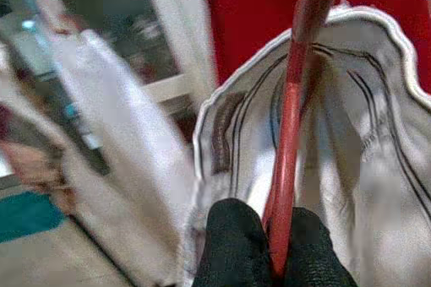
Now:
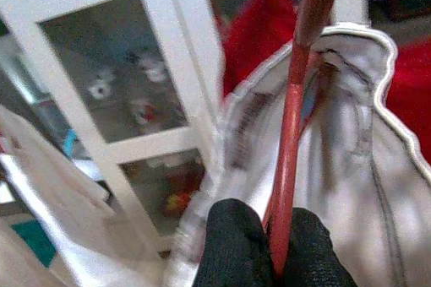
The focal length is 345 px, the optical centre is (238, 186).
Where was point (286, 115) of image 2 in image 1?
on the gripper
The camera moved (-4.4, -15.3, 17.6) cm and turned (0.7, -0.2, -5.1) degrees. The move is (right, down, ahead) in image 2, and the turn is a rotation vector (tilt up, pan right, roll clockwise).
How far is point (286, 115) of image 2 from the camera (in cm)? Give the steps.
In image 1: it moves with the camera, so can't triangulate
Depth by eye ≈ 8.2 cm
